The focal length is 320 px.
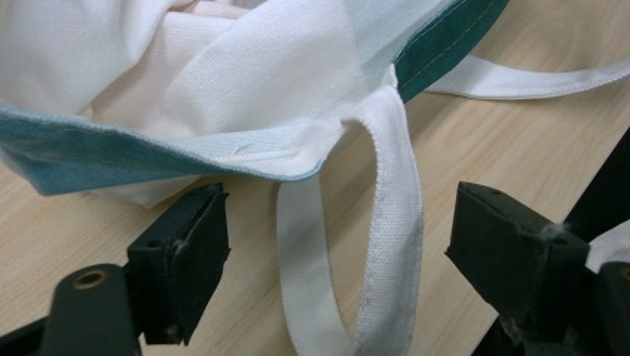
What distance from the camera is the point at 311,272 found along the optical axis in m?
0.142

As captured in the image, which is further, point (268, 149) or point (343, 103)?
point (343, 103)

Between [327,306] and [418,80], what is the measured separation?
0.343 ft

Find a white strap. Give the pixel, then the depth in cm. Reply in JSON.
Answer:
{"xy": [385, 223], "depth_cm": 8.5}

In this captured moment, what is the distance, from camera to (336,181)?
15.8 cm

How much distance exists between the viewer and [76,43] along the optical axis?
0.110m

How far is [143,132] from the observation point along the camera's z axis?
14.2 cm

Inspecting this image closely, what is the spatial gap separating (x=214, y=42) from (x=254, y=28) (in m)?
0.016

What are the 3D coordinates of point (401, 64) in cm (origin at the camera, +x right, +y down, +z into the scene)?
(3.3, -4.2, 11.9)

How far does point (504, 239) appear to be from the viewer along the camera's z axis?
0.074 meters

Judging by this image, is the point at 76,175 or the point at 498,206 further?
the point at 76,175

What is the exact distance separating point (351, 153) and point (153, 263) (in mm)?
116

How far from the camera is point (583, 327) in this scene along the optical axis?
6.4 cm

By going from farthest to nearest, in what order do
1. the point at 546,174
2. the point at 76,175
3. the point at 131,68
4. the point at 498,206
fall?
1. the point at 546,174
2. the point at 131,68
3. the point at 76,175
4. the point at 498,206

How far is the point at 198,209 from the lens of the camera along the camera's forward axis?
81mm

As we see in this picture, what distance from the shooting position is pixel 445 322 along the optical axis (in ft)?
0.452

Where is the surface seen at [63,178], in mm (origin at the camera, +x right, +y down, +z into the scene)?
(-83, 0, 105)

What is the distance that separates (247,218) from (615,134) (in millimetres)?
200
